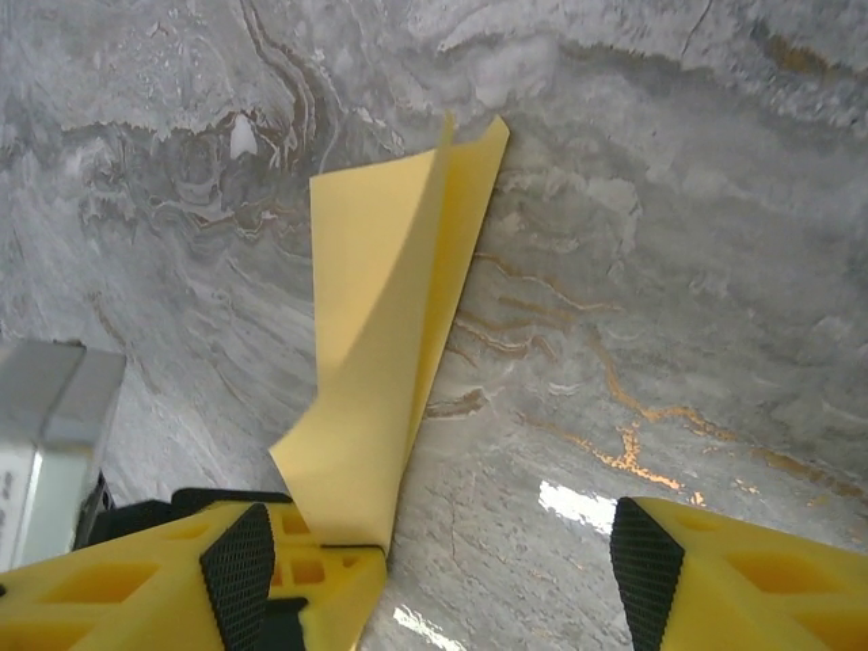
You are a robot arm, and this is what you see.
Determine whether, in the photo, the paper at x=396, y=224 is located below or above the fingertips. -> above
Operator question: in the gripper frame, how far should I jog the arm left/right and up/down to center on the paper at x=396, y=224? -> left 0.5 inches, then up 1.2 inches
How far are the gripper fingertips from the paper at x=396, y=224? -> about 3.8 inches
